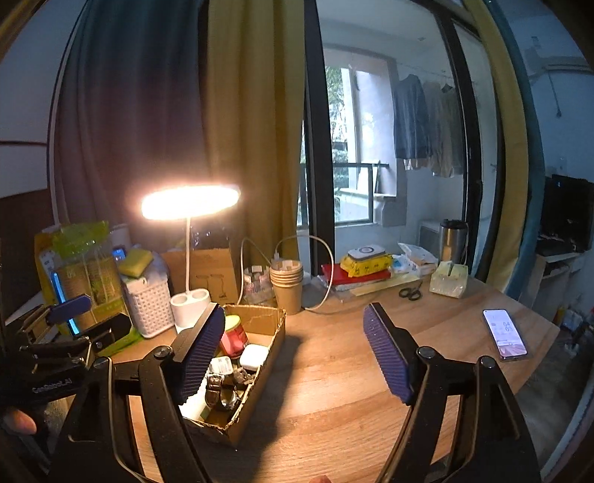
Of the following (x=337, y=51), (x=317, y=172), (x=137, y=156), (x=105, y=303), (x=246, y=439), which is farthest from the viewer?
(x=337, y=51)

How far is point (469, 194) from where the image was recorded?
89.8 centimetres

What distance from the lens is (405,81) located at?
4.221 feet

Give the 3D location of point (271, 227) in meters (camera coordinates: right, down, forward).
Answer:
(-0.069, -0.039, 0.632)

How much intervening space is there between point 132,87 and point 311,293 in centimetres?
75.5

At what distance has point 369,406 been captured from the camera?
25.8cm

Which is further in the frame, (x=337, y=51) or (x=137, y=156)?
(x=337, y=51)

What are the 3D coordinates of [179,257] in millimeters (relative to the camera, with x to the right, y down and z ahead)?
(-256, 36, 457)

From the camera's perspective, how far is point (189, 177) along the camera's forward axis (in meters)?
0.507

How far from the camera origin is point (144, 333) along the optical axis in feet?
1.297

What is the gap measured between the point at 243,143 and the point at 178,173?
0.180m

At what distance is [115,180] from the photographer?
0.471m

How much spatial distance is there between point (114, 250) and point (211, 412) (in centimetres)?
49.8

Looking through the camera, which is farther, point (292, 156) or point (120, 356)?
point (292, 156)

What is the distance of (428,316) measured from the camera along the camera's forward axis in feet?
1.435

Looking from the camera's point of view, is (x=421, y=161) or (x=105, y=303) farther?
(x=421, y=161)

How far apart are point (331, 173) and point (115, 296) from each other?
0.683 metres

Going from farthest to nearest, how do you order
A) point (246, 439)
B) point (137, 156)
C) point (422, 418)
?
point (137, 156) → point (246, 439) → point (422, 418)

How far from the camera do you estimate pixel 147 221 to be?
53.7cm

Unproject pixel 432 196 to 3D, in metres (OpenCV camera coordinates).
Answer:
(1.542, -0.517, 2.271)

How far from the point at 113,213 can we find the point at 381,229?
232.4 centimetres

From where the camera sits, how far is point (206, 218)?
55.5 cm

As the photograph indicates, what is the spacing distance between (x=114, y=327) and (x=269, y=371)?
0.273m
